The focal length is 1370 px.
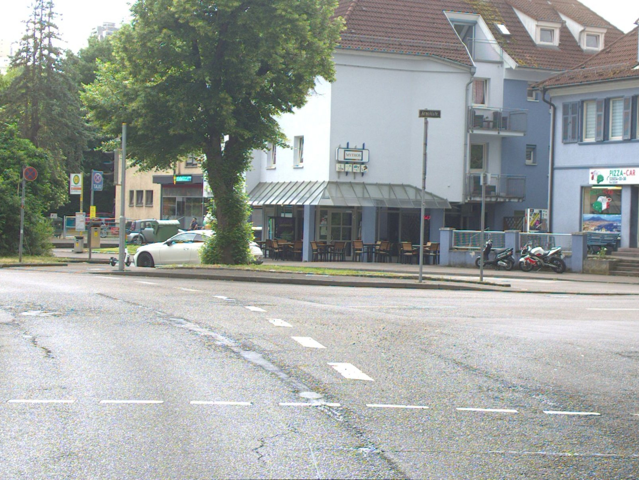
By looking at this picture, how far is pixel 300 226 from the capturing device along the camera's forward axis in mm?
63724

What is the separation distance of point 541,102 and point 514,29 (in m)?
3.69

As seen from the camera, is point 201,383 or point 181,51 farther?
point 181,51

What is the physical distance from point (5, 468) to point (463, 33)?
54.1 metres

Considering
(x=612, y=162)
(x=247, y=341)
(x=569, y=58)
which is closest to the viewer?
(x=247, y=341)

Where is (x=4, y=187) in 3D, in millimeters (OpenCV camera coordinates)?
(-10040, -1662, 43523)

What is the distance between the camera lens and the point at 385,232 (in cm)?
5789

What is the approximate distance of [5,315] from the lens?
19814 millimetres

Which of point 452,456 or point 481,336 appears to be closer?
point 452,456

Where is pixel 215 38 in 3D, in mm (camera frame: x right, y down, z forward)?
(-2808, -5396, 36886)

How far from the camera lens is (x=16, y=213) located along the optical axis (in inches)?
1720

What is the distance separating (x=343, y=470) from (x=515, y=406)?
3.65m

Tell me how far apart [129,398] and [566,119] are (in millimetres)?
45829

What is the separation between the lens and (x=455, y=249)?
52880 millimetres

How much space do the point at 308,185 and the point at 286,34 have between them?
2344 centimetres

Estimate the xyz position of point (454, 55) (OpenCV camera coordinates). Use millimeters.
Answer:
(5789, -7847, 58533)

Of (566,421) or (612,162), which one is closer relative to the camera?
(566,421)

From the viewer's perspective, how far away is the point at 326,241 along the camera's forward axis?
2294 inches

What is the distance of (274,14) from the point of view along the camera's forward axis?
34929 mm

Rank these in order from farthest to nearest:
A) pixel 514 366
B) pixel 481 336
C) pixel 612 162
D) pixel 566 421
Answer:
pixel 612 162 → pixel 481 336 → pixel 514 366 → pixel 566 421

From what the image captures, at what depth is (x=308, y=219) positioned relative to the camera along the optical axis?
63943mm

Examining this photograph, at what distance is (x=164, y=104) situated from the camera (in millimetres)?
37757

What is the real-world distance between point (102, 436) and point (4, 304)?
1348 centimetres
